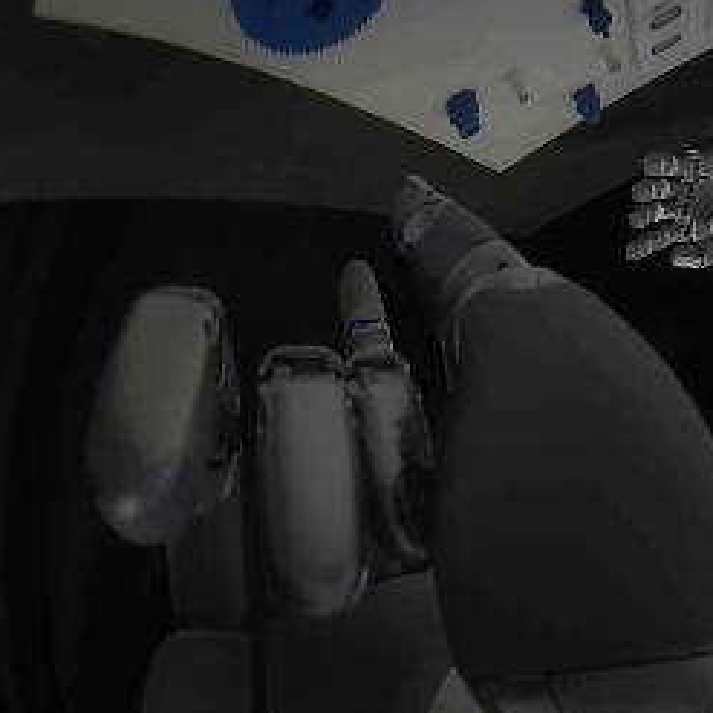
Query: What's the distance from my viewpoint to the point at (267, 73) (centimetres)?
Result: 18.5 centimetres.
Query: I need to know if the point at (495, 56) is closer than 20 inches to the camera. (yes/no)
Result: Yes.
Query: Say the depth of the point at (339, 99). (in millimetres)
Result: 223 millimetres.
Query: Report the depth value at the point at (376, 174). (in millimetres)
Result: 328 millimetres.
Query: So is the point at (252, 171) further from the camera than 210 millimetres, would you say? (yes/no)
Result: Yes.
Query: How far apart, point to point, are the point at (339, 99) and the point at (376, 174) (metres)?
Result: 0.110 metres.
